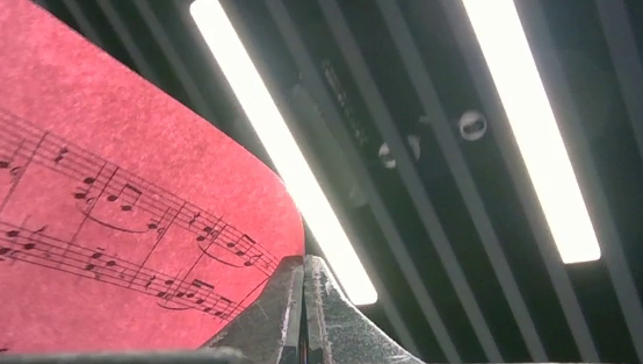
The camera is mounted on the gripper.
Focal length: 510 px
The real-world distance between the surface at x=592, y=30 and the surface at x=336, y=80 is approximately 61.6 cm.
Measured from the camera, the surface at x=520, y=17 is 104.0 cm away.
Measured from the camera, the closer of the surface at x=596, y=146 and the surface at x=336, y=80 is the surface at x=596, y=146.
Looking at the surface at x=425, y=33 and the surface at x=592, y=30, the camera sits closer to the surface at x=592, y=30.
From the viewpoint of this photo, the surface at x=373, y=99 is 131.1 cm away.
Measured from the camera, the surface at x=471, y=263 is 145.6 cm away.
